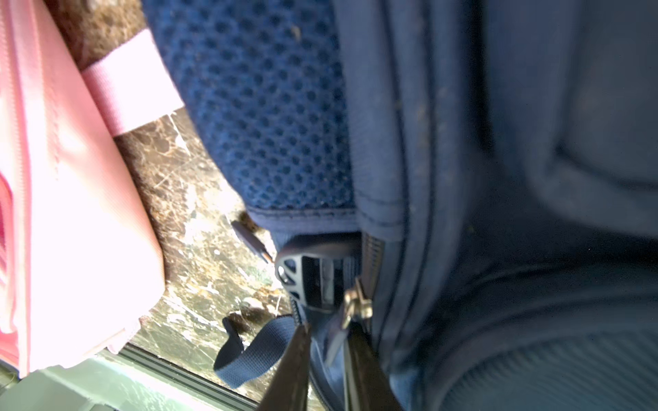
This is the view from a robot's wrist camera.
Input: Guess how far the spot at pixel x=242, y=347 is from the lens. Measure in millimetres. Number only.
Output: 182
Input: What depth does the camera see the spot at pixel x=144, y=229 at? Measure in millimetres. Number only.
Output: 137
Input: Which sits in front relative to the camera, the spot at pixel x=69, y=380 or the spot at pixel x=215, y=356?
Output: spot at pixel x=215, y=356
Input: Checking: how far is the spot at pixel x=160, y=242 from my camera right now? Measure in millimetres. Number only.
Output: 153
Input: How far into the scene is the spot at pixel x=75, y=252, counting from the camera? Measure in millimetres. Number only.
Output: 116
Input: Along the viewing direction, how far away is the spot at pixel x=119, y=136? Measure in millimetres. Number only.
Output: 115
